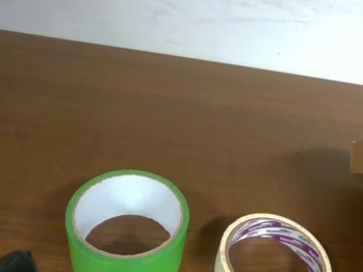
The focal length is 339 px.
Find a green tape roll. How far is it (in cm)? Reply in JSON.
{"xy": [129, 262], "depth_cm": 21.6}
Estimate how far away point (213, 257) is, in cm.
28.5
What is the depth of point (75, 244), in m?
0.220
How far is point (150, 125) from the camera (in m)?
0.424
